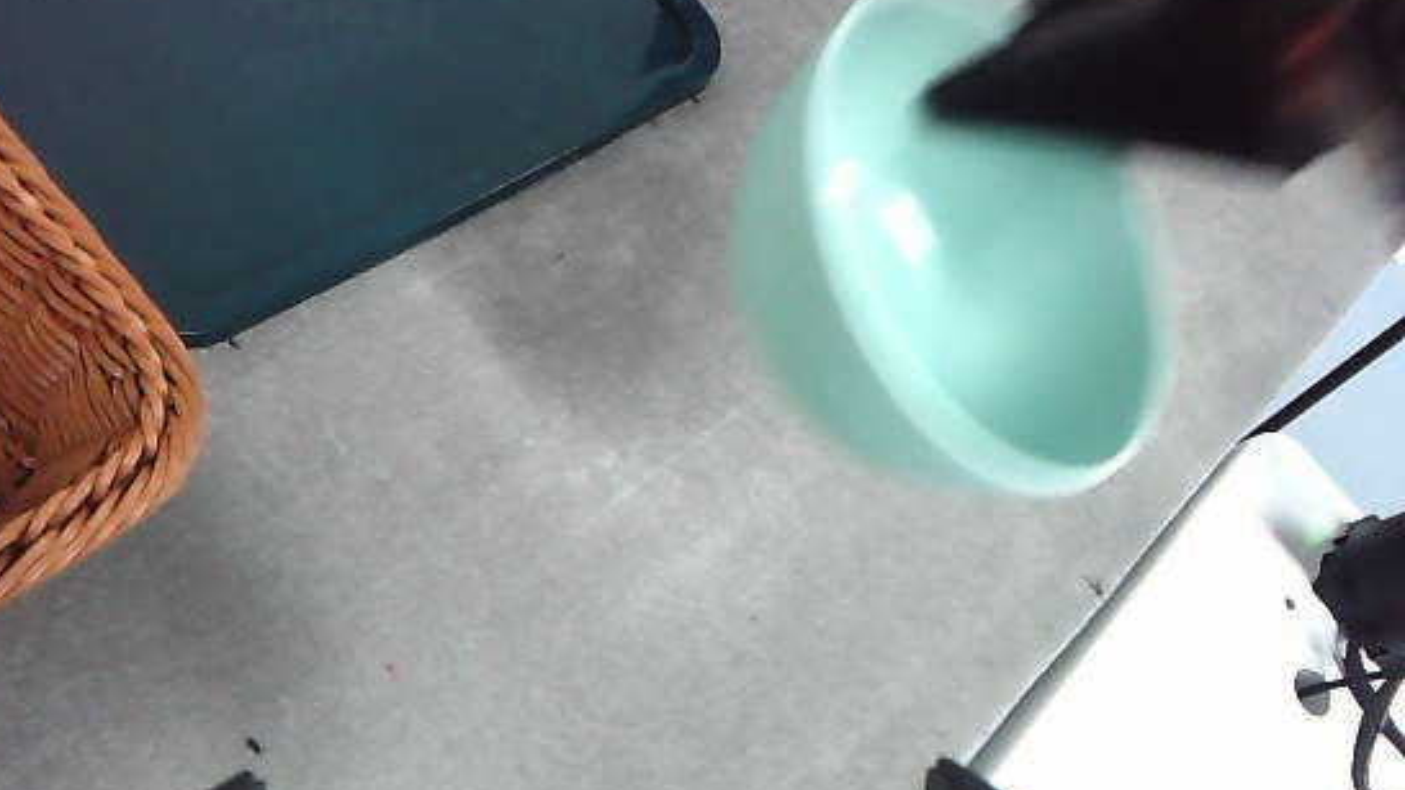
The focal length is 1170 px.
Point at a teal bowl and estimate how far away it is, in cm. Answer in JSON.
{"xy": [950, 284], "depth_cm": 32.9}
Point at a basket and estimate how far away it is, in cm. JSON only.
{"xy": [6, 374], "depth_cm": 30.8}
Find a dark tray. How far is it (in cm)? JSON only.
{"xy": [276, 91], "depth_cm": 39.0}
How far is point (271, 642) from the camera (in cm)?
33.1
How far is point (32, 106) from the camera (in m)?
0.35
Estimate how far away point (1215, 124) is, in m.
0.26
